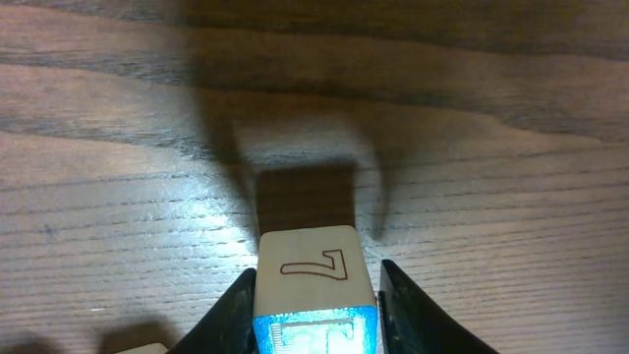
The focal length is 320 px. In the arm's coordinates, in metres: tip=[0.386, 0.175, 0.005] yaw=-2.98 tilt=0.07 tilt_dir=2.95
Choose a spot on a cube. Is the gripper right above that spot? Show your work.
Cube: at (315, 309)
Spot straight below the gripper: (310, 292)
Offset right in the image: about 0.000 m
Offset up in the image: about 0.012 m (measured parallel to the ground, though from here the point appears below the landing spot)
Image right, in the arm's axes = (cos(yaw), sin(yaw)) = (cos(-2.98), sin(-2.98)) = (-0.987, -0.161)
Image up, in the arm's axes = (-sin(yaw), cos(yaw)) = (0.161, -0.987)
Move = offset right * image right + offset up * image up = 0.000 * (-0.987, -0.161) + 0.012 * (0.161, -0.987) = (0.002, -0.012) m
Target = tip + move = (0.386, 0.175) + (0.002, -0.012) = (0.388, 0.163) m
Distance to move = sqrt(0.002^2 + (-0.012)^2) = 0.012 m
Lined up (within 0.02 m)? 0.012 < 0.02, so yes
